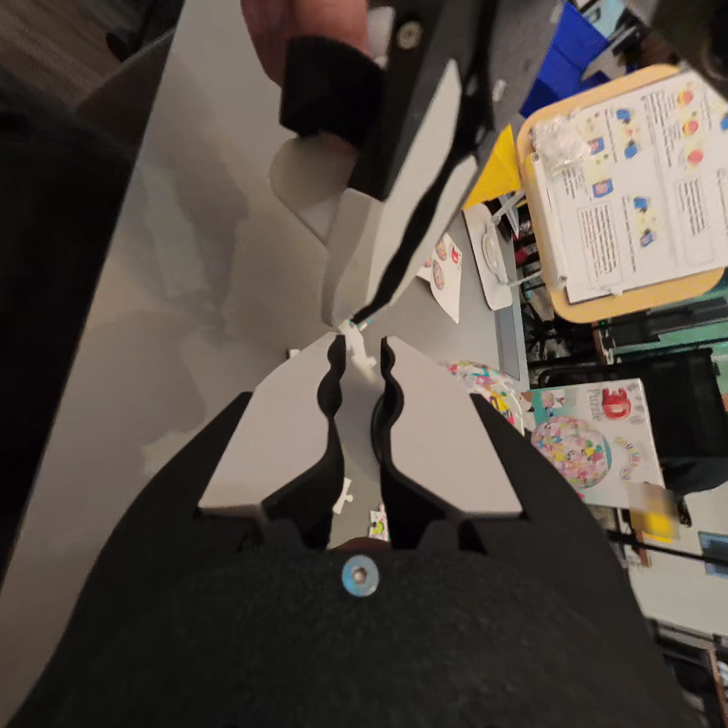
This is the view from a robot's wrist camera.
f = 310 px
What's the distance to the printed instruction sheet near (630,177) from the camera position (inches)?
about 18.1 in
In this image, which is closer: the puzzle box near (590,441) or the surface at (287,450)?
the surface at (287,450)
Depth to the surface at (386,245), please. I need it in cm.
about 11.4 cm
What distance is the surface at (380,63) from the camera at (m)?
about 0.098 m
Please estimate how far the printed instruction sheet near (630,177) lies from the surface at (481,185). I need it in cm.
about 21.5 cm
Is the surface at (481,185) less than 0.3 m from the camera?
no
